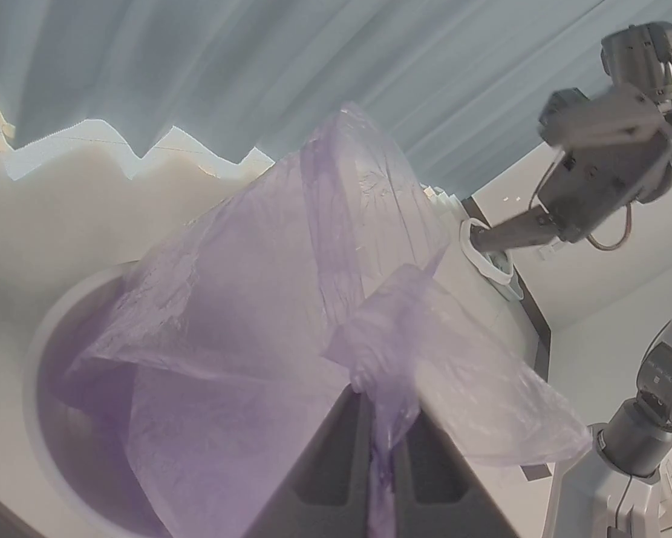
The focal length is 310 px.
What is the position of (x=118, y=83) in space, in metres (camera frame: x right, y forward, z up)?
(-0.378, 0.416, 0.292)

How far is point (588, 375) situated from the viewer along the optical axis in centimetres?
124.7

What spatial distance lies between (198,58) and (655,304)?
6.822ft

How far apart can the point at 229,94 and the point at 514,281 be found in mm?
1736

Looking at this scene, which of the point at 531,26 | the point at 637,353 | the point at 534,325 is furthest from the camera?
the point at 534,325

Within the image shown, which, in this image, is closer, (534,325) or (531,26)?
(531,26)

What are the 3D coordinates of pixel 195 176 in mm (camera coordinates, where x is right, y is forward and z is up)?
(-308, 636, 191)

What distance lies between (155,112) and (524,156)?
6.306 ft

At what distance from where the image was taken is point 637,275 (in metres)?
1.324

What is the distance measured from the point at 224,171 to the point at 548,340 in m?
1.962

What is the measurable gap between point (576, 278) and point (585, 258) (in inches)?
5.29

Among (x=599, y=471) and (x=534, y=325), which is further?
(x=534, y=325)

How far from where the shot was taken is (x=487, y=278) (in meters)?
1.602

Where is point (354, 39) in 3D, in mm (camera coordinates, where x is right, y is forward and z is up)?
(28, 533, 463)

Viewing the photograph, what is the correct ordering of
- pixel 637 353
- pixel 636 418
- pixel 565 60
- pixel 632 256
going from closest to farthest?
pixel 636 418 < pixel 565 60 < pixel 637 353 < pixel 632 256

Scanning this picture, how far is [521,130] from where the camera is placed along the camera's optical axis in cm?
114.9

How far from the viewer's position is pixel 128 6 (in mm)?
313

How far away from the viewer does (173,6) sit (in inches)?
12.89

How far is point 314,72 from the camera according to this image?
1.684 ft

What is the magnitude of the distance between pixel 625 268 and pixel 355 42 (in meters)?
1.896

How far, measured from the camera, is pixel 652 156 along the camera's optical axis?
0.115 metres

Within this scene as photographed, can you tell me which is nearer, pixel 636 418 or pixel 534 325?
pixel 636 418

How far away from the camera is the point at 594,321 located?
4.810 ft
